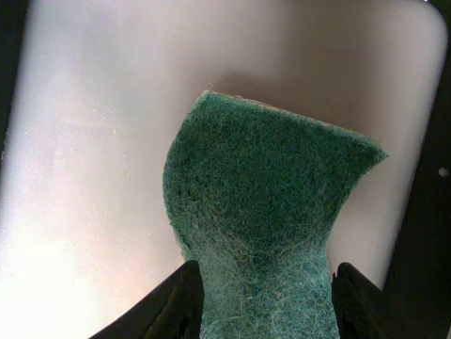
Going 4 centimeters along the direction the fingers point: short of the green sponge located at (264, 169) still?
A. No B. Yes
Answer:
A.
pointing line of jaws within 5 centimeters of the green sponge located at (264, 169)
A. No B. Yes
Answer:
B.
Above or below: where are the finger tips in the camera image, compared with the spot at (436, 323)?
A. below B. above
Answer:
B.
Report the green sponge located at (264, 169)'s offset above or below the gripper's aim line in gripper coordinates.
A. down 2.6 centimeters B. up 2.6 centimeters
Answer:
B.
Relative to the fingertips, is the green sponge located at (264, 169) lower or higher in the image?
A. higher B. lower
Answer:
A.
